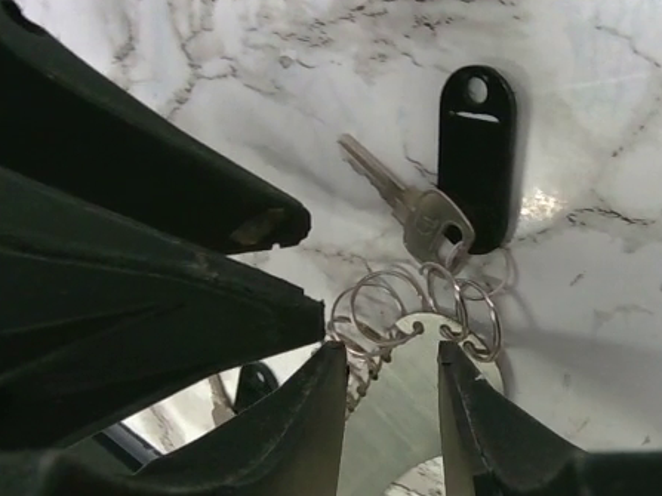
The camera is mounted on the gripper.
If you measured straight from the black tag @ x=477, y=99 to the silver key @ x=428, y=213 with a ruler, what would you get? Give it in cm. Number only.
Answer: 3.4
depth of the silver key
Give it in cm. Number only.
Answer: 16.2
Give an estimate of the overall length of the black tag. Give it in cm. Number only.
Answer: 4.7
